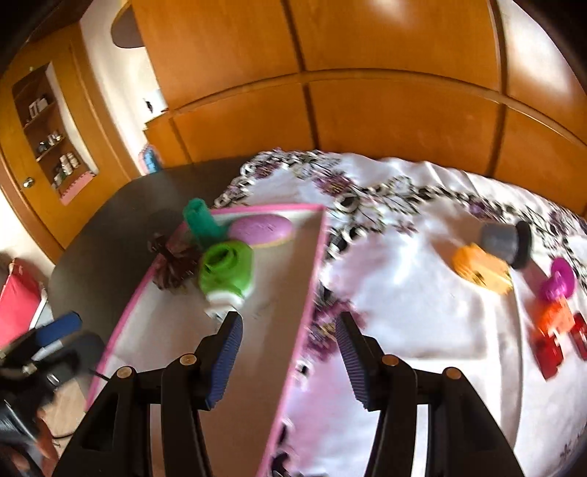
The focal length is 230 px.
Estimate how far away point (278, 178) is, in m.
0.354
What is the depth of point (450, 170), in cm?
29.8
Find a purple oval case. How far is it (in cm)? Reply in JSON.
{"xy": [262, 228], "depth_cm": 23.3}
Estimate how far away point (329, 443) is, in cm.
11.4
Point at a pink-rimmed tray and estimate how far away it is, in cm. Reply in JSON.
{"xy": [312, 279], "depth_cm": 17.4}
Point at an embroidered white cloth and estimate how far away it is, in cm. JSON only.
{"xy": [404, 312], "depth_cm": 16.9}
